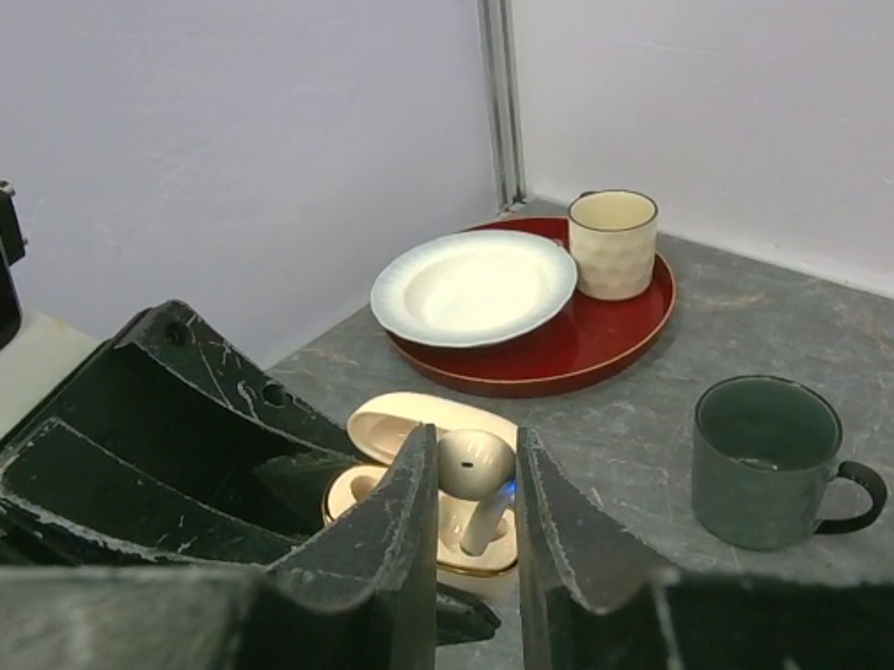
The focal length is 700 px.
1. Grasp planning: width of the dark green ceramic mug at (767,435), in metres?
0.09 metres
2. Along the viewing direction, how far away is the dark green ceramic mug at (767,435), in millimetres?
497 millimetres
